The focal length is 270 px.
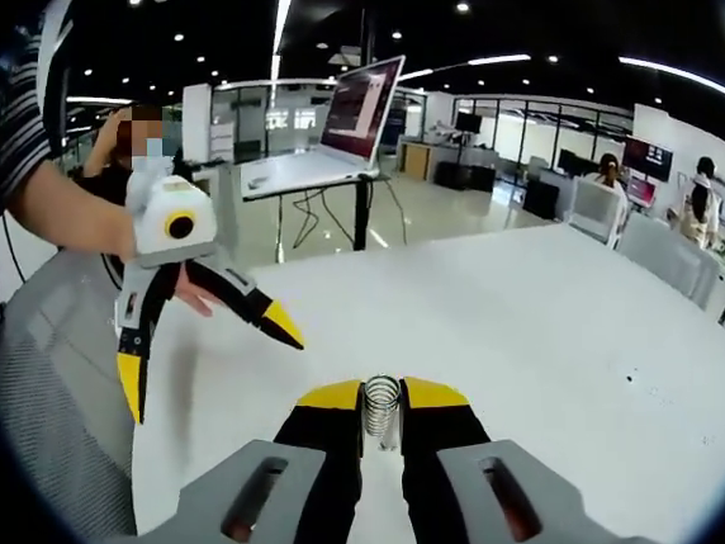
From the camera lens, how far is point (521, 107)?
4164mm

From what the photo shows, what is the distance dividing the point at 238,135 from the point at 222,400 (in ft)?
18.58

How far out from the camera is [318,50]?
365.3 cm

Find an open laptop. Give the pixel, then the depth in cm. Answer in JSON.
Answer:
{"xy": [363, 107], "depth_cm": 50.1}

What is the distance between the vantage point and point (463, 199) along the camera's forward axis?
163.42 inches

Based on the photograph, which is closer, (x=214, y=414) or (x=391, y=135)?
(x=214, y=414)

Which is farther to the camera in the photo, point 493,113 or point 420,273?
point 493,113

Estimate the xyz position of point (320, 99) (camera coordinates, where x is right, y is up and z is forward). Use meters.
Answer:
(-0.887, 3.460, 4.573)

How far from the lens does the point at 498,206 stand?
13.105ft

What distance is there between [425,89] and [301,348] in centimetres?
654.2

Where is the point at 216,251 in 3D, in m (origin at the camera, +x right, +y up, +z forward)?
(-0.140, 0.019, 0.229)

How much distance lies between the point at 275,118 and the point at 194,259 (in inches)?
218.30

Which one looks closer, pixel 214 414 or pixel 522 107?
pixel 214 414

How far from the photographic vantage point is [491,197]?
4.55 meters

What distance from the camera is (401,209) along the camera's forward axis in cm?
329.6

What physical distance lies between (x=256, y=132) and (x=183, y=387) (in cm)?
558.6

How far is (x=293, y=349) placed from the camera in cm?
30.5

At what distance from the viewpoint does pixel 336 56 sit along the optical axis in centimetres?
390.9
